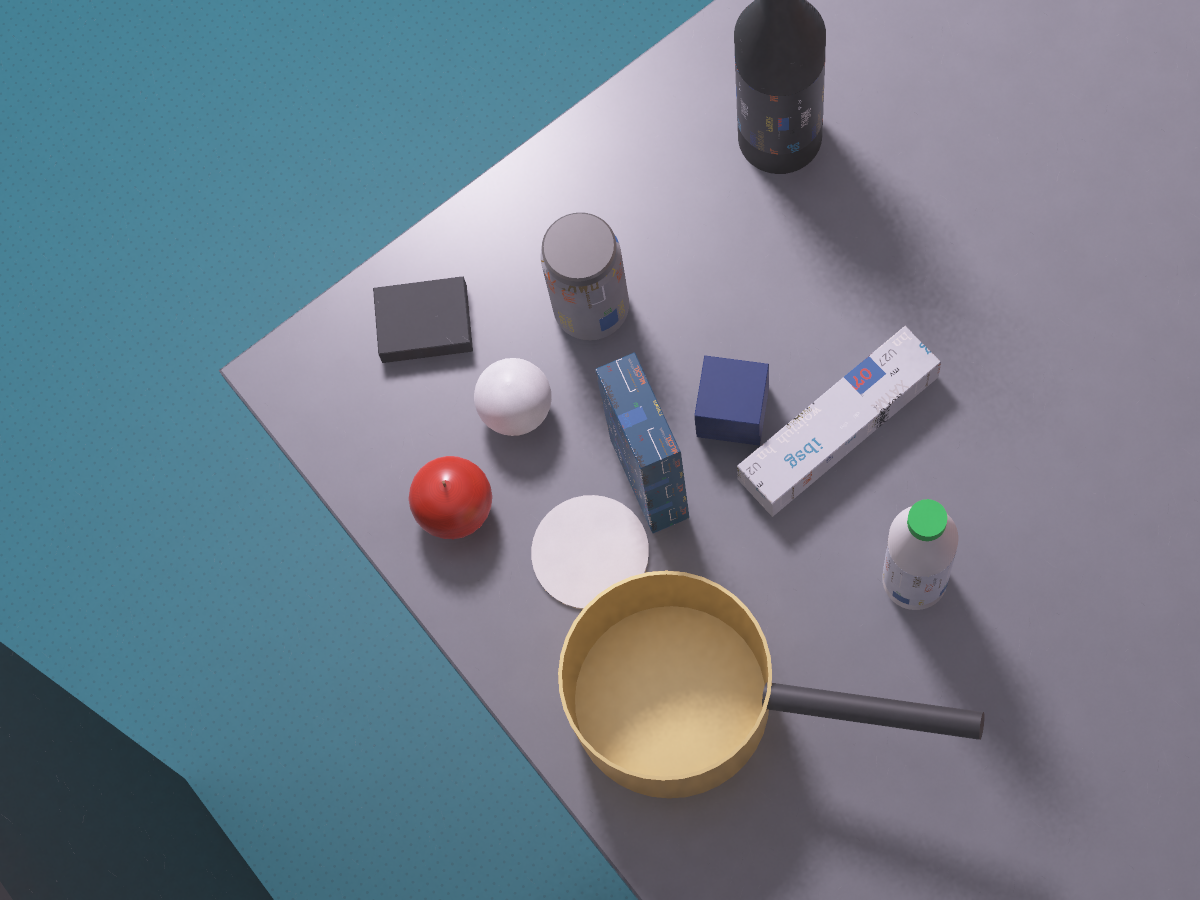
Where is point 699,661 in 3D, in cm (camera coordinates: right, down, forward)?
(8.3, 17.7, 190.0)

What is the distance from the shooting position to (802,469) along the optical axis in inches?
75.25

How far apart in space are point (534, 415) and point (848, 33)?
0.474 m

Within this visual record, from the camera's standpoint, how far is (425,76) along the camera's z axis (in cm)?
316.0

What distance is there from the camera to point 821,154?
2.045 m

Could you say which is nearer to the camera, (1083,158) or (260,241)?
(1083,158)

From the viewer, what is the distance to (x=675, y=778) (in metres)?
1.778

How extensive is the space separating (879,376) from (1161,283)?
26.9cm

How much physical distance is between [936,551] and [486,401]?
1.345 feet

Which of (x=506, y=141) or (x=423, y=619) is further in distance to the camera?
(x=506, y=141)

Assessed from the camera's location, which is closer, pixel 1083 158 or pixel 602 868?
pixel 1083 158

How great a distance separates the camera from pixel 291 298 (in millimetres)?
3067

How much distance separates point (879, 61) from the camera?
207.0 centimetres

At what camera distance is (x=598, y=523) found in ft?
6.381

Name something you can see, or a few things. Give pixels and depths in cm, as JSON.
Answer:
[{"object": "jar", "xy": [585, 276], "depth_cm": 187.8}, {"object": "bottle", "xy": [919, 555], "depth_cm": 177.6}]

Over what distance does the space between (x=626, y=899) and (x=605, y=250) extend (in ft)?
3.750

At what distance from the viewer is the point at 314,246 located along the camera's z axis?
3.089 metres

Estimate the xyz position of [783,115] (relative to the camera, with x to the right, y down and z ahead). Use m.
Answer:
(0.156, -0.284, 1.933)
